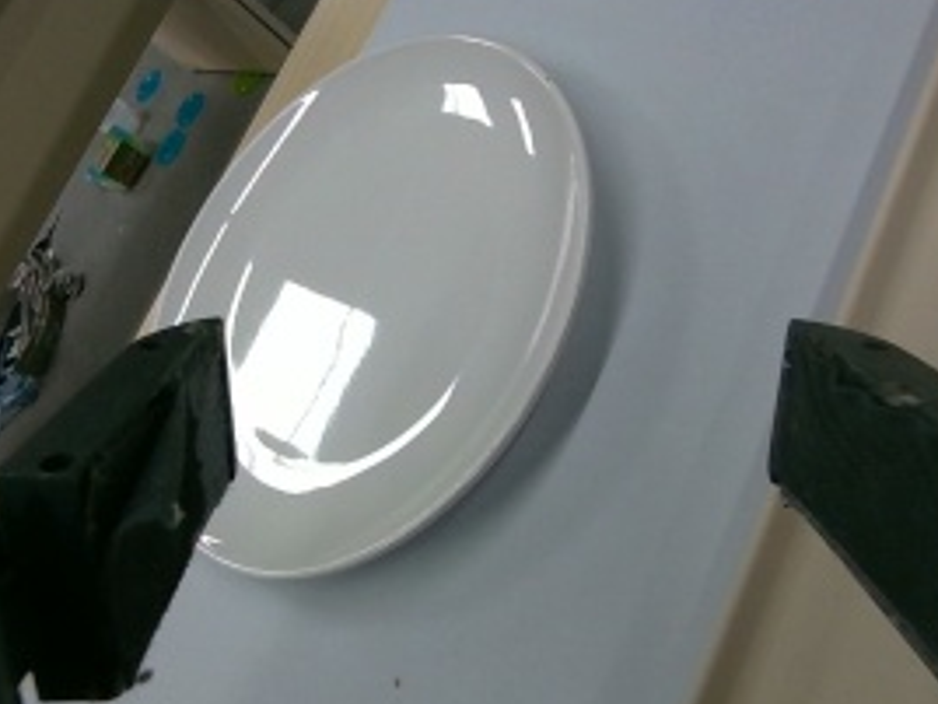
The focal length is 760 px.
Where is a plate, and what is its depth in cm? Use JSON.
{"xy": [379, 257], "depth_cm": 28.6}
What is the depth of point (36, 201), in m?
1.367
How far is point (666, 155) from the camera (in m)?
0.231
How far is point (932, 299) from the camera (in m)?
0.171
